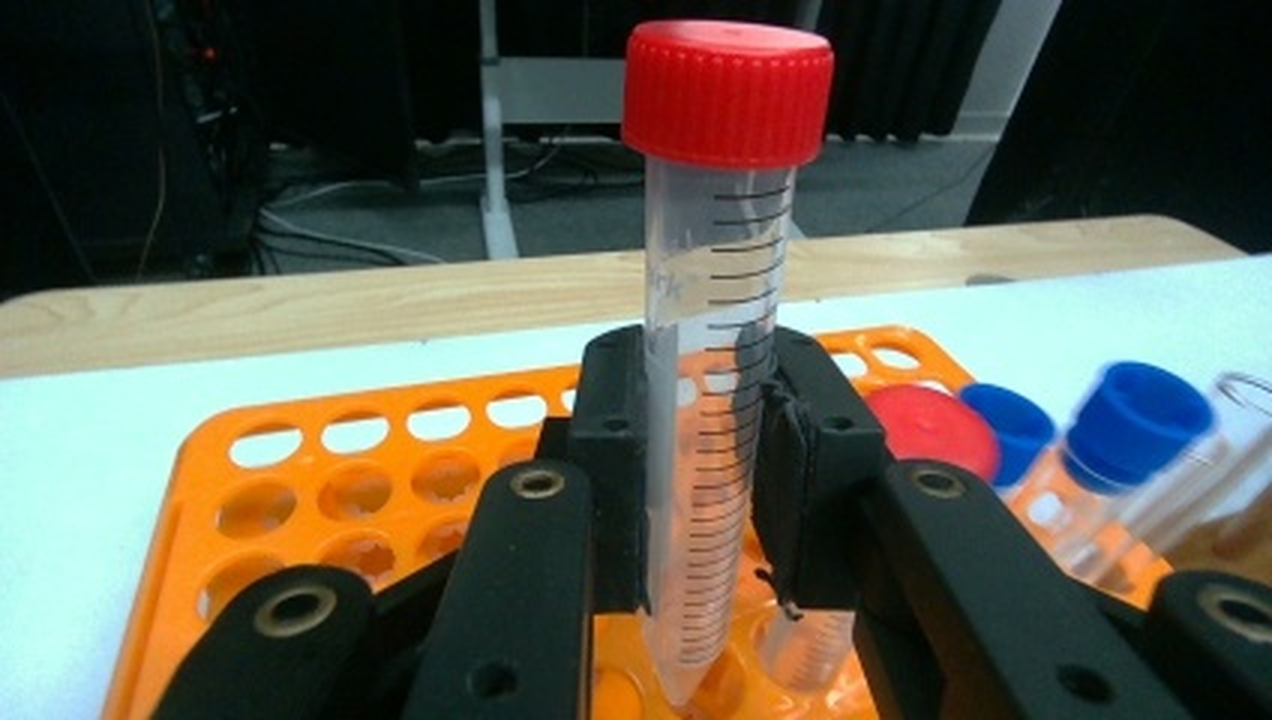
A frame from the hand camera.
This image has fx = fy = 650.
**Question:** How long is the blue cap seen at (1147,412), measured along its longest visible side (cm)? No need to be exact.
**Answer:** 2

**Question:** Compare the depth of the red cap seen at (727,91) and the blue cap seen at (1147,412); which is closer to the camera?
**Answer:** red cap

